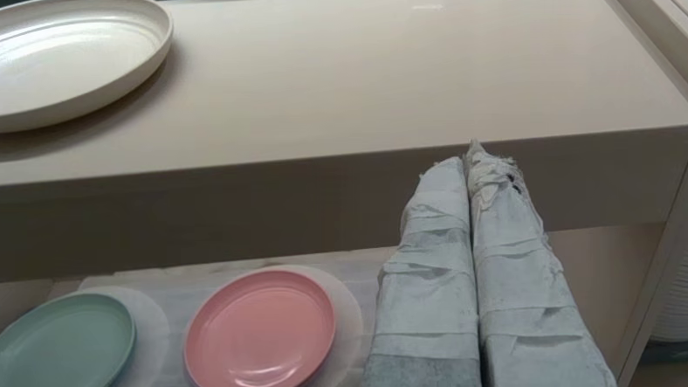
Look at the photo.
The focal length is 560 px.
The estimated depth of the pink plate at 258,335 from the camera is 74.9 cm.
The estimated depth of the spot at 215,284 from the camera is 83.8 cm.
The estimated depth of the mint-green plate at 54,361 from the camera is 77.6 cm.
